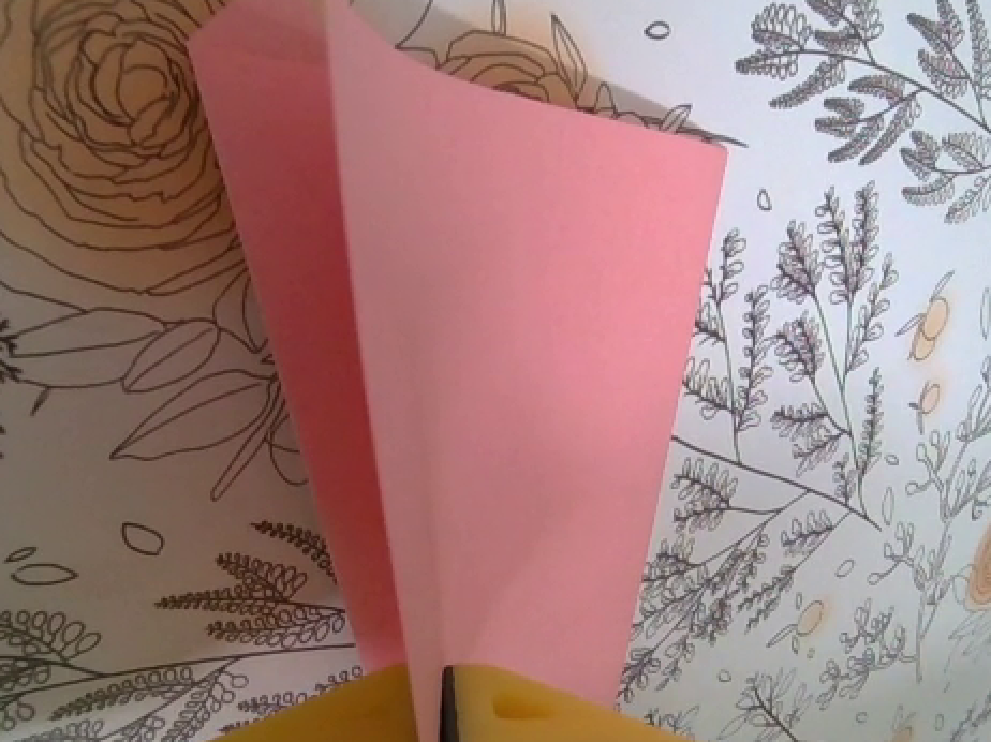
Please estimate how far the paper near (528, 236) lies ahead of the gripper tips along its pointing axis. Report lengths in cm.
3.4 cm
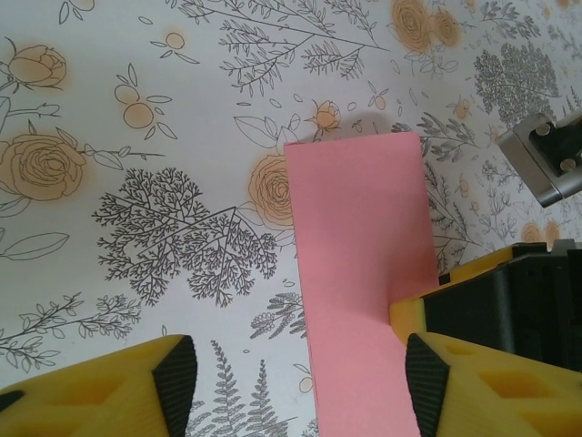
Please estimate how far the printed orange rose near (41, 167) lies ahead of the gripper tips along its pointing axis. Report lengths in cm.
6.2 cm
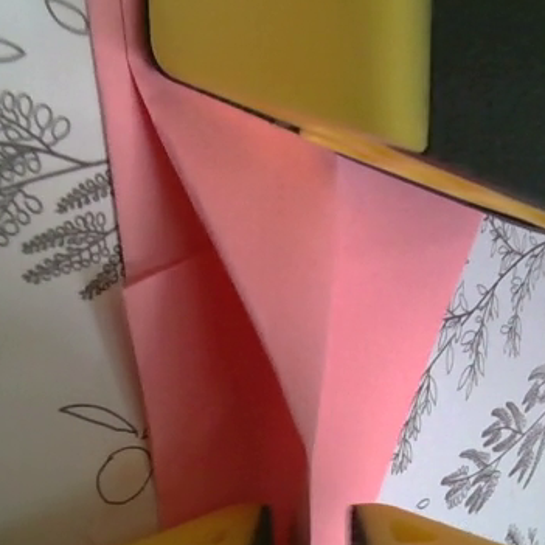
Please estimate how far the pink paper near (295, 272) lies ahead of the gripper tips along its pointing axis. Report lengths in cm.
2.2 cm
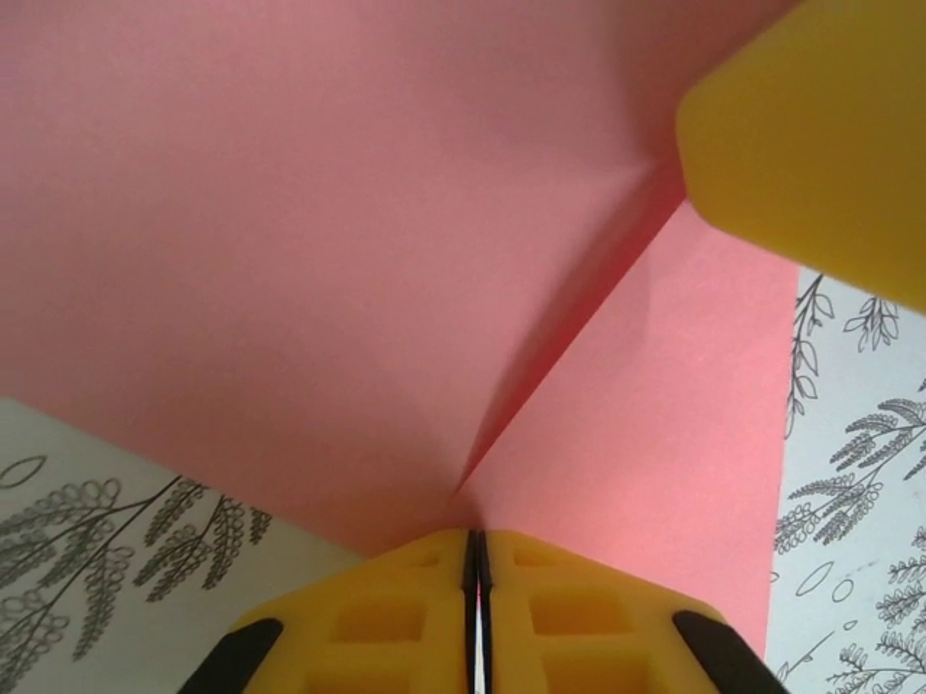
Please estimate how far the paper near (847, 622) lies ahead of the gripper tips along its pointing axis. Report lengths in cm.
2.3 cm
